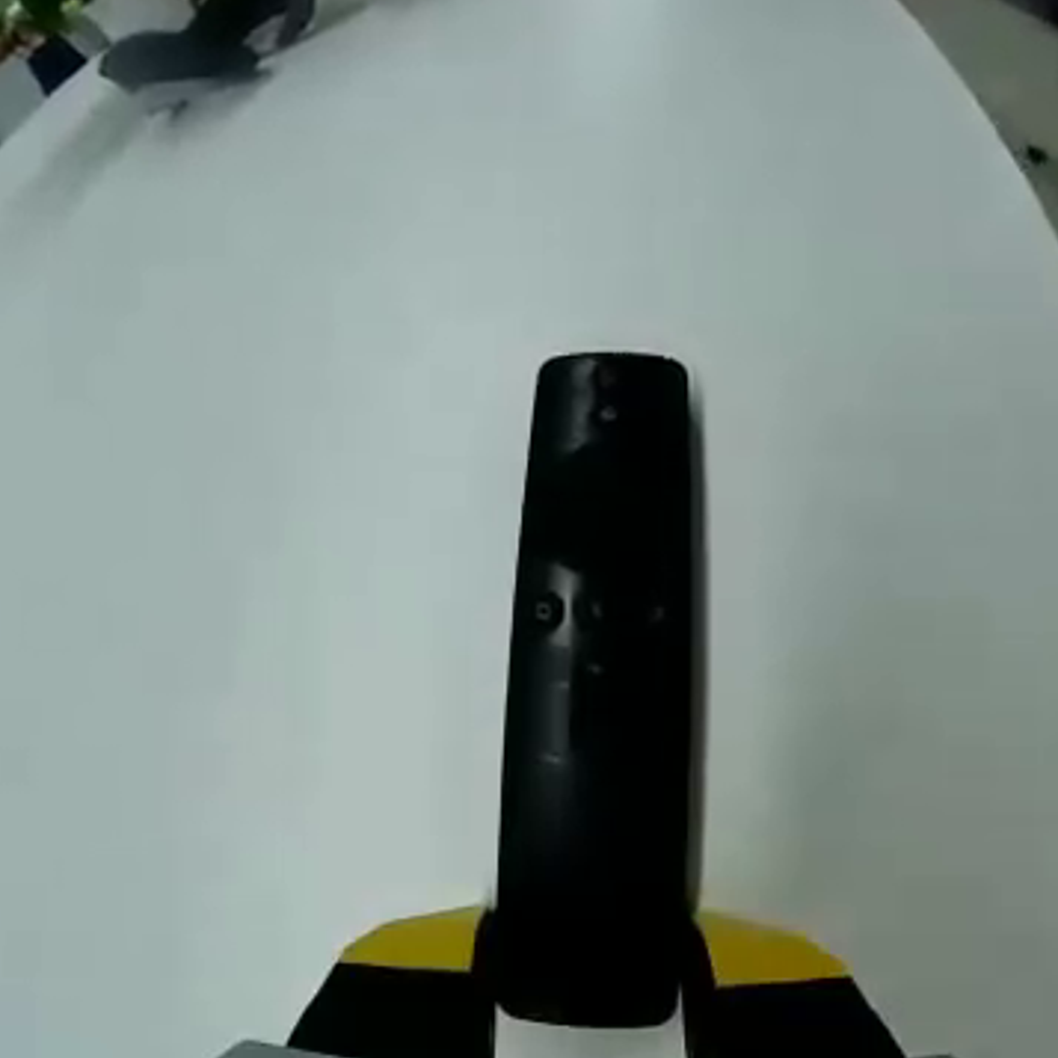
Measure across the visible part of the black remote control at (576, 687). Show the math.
True span ≈ 3.6 cm
Edges: (511, 682), (691, 696)
Apparent span = √((691 − 511)² + (696 − 682)²) = 181 px
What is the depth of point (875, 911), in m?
0.125
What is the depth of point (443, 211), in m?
0.192
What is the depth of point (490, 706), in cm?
14.3
